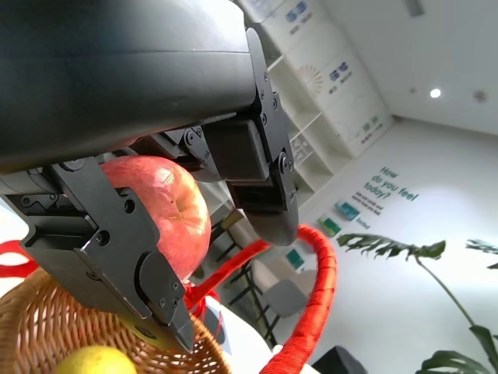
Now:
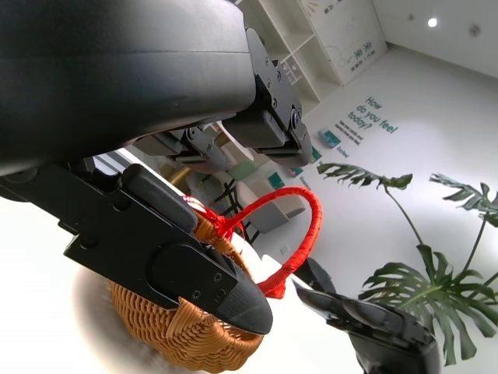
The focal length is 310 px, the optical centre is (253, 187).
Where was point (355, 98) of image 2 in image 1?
[369, 169]
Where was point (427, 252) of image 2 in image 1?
[485, 336]
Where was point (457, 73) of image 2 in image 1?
[470, 137]
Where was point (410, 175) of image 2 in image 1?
[443, 242]
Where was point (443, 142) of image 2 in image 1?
[471, 206]
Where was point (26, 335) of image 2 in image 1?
out of view
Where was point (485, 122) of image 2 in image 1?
out of view
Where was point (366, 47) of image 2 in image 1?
[373, 121]
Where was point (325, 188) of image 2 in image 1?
[348, 262]
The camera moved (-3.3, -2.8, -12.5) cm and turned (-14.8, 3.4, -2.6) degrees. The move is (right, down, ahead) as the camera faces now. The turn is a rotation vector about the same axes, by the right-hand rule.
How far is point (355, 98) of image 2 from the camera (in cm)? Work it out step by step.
Match in image 1: (369, 169)
Lens distortion: small
Corrected for the turn = (369, 169) rotated by (14.8, -3.4, 2.6) degrees = (356, 92)
Shift in y = 92 - 98 = -6 px, too small to triangulate
Estimated depth: about 361.7 cm
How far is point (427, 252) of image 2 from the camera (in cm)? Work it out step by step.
Match in image 1: (485, 336)
Lens distortion: small
Corrected for the turn = (485, 336) rotated by (14.8, -3.4, 2.6) degrees = (435, 251)
Shift in x = 435 - 427 = 8 px, too small to triangulate
Estimated depth: about 147.8 cm
